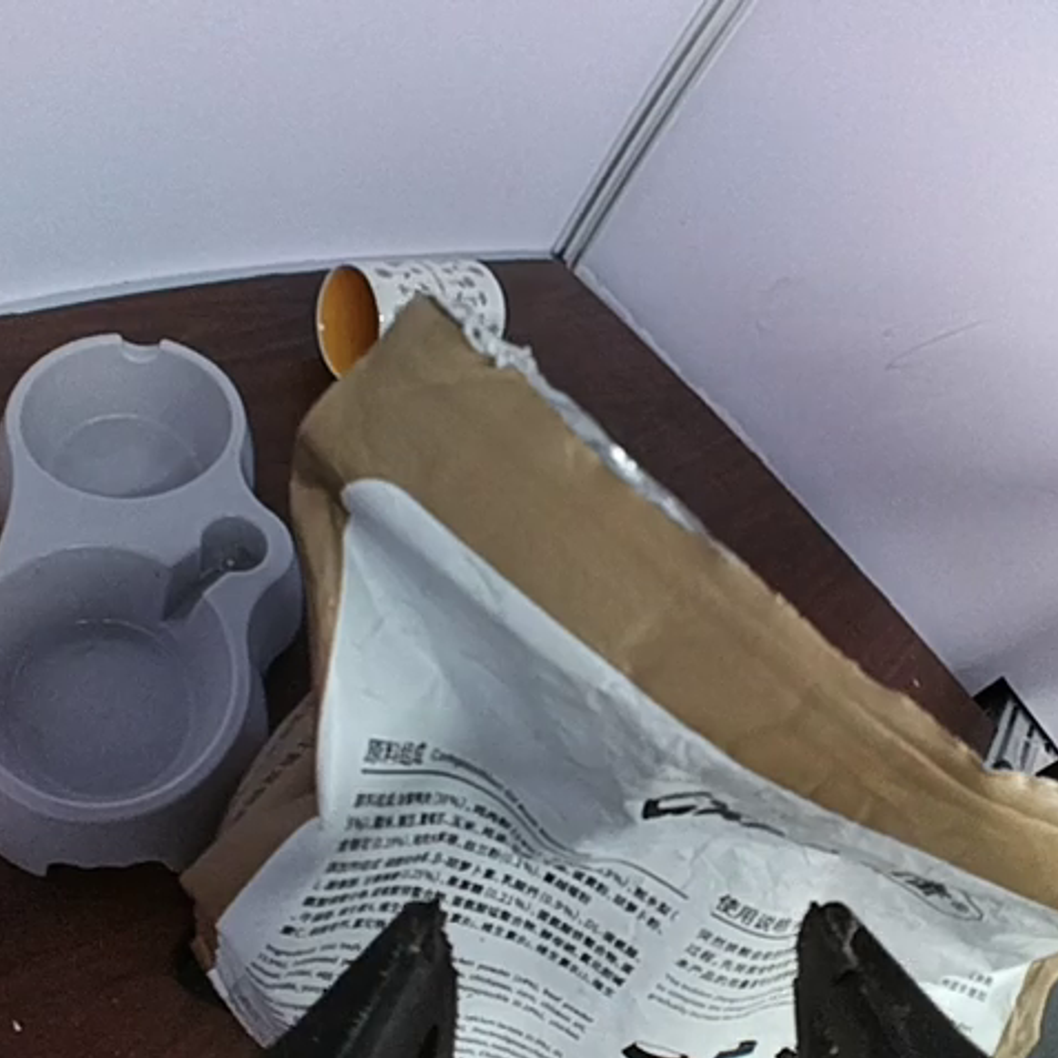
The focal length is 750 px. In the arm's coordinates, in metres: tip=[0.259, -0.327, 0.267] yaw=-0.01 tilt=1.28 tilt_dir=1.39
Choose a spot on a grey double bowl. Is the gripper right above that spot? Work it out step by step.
Grey double bowl: pixel (21, 821)
Spot straight below the gripper: below the image
Error right in the image ≈ -0.145 m
Error up in the image ≈ 0.050 m
Image right, in the arm's axes = (cos(yaw), sin(yaw)) = (cos(-0.01), sin(-0.01)) = (1.000, -0.010)
Image up, in the arm's axes = (-sin(yaw), cos(yaw)) = (0.010, 1.000)
Move = error right * image right + error up * image up = -0.145 * (1.000, -0.010) + 0.050 * (0.010, 1.000) = (-0.144, 0.051) m
Target = tip + move = (0.259, -0.327) + (-0.144, 0.051) = (0.115, -0.276) m
Length of the move = sqrt((-0.144)^2 + 0.051^2) = 0.153 m
Lined up (within 0.02 m)? 0.153 >= 0.02, so no
